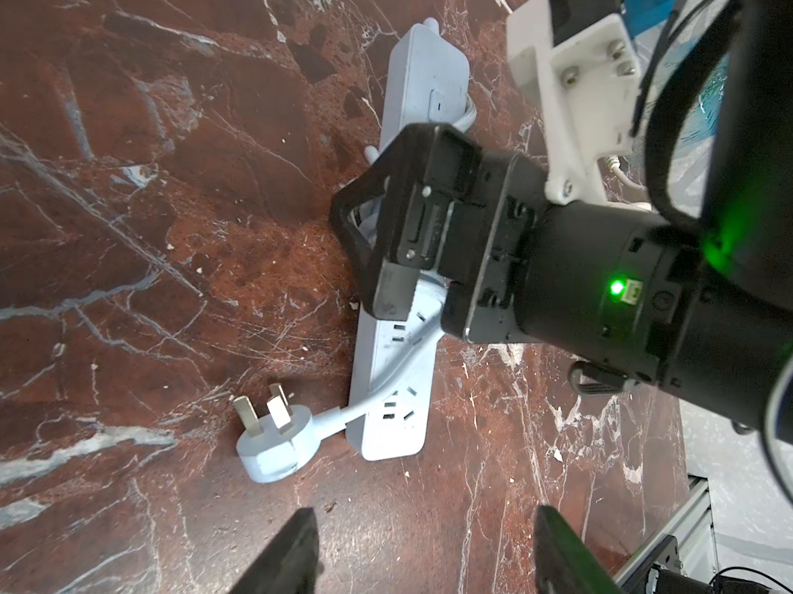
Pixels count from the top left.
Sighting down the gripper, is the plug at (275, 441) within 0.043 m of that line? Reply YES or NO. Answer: NO
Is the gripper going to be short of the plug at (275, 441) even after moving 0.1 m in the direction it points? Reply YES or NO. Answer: NO
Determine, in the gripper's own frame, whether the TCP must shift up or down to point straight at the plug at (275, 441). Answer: down
